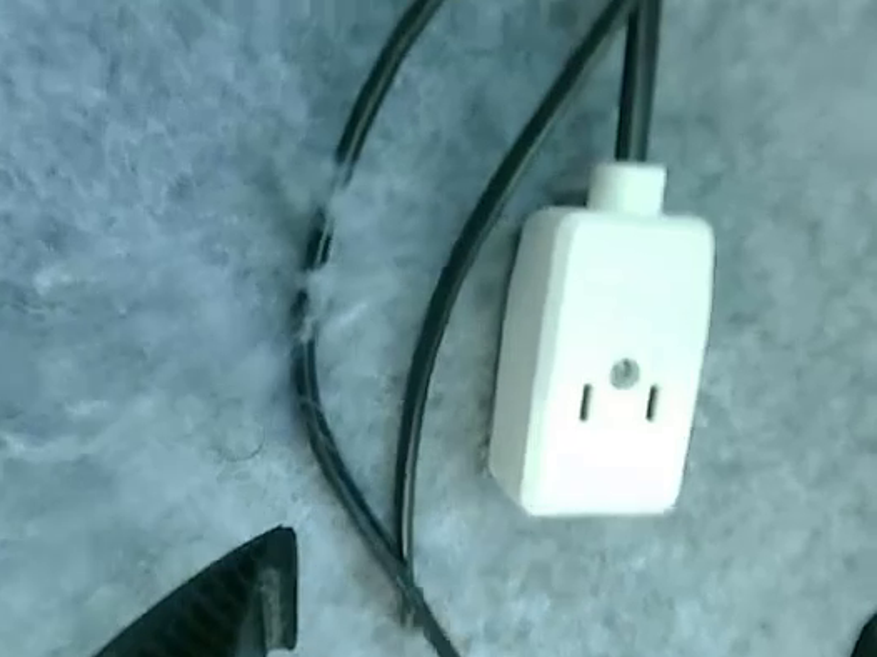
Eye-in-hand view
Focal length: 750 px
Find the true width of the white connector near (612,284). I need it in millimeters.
About 32mm, judging by the image.
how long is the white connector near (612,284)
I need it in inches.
About 2.2in.
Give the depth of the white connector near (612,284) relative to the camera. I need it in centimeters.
About 11.3cm from the camera.
